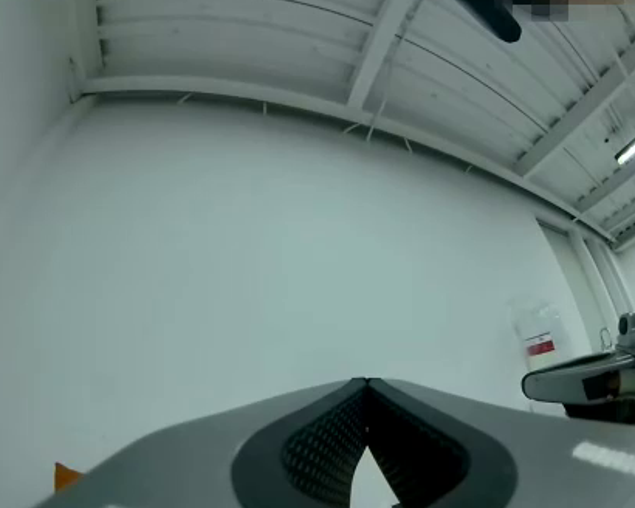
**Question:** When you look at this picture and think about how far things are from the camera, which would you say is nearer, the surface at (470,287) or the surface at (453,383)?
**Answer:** The surface at (453,383) is nearer.

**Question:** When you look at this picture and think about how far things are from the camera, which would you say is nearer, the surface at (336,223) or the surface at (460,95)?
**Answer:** The surface at (336,223) is nearer.

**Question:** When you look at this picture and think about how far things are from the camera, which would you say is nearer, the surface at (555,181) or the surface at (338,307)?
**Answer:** The surface at (338,307) is nearer.

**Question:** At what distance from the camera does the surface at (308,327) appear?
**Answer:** I'd estimate 808 millimetres.

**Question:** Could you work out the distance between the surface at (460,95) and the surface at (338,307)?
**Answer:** 1735 millimetres

